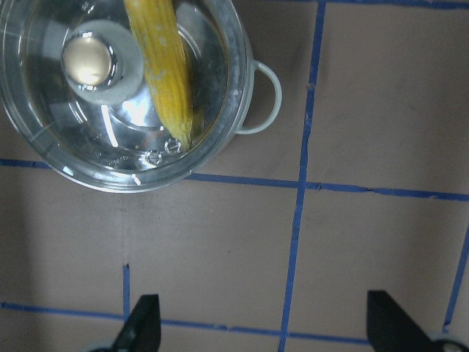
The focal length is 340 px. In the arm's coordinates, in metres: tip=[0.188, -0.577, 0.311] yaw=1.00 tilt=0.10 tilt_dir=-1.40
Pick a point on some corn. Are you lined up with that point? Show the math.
Corn: at (152, 17)
Going straight down, the gripper lands at: (261, 182)
Offset right in the picture ≈ -0.107 m
Offset up in the picture ≈ 0.187 m
Picture right, in the arm's axes = (cos(yaw), sin(yaw)) = (cos(1.00), sin(1.00)) = (0.540, 0.841)
Picture up, in the arm's axes = (-sin(yaw), cos(yaw)) = (-0.841, 0.540)
Move = offset right × picture right + offset up × picture up = -0.107 × (0.540, 0.841) + 0.187 × (-0.841, 0.540) = (-0.215, 0.011) m
New position = tip + move = (0.188, -0.577) + (-0.215, 0.011) = (-0.027, -0.566) m
Length of the move = √((-0.215)² + 0.011²) = 0.215 m
Lined up (within 0.02 m)? 0.215 ≥ 0.02, so no
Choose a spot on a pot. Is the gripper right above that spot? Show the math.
Pot: at (103, 137)
Going straight down, the gripper lands at: (261, 182)
Offset right in the picture ≈ -0.181 m
Offset up in the picture ≈ 0.068 m
Picture right, in the arm's axes = (cos(yaw), sin(yaw)) = (cos(1.00), sin(1.00)) = (0.540, 0.841)
Picture up, in the arm's axes = (-sin(yaw), cos(yaw)) = (-0.841, 0.540)
Move = offset right × picture right + offset up × picture up = -0.181 × (0.540, 0.841) + 0.068 × (-0.841, 0.540) = (-0.155, -0.116) m
New position = tip + move = (0.188, -0.577) + (-0.155, -0.116) = (0.033, -0.693) m
Length of the move = √((-0.155)² + (-0.116)²) = 0.194 m
Lined up (within 0.02 m)? 0.194 ≥ 0.02, so no
